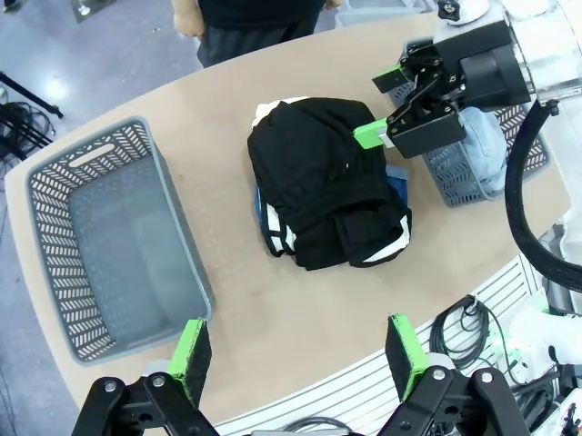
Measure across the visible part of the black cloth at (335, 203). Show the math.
True span ≈ 25.8 cm
Edges: (296, 102), (360, 266)
Span in the image = √((360 − 296)² + (266 − 102)²) = 176 px
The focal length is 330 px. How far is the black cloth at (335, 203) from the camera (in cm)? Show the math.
Distance = focal length × true span / span in the image = 330 × 25.8 / 176 = 48.4 cm
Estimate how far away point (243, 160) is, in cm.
54.8
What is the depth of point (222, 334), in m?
0.50
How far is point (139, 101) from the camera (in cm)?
54.7
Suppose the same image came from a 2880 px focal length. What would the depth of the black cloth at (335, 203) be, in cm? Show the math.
Distance = focal length × true span / span in the image = 2880 × 25.8 / 176 = 422.2 cm
